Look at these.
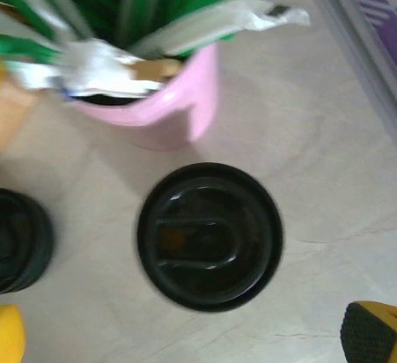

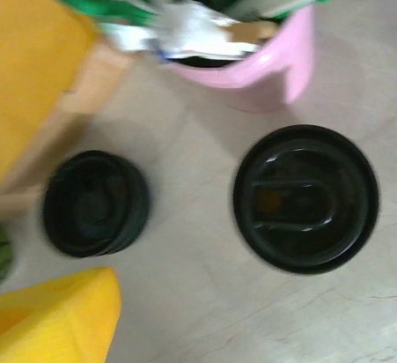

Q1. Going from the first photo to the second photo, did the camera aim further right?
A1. No.

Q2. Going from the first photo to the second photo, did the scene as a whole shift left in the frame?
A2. No.

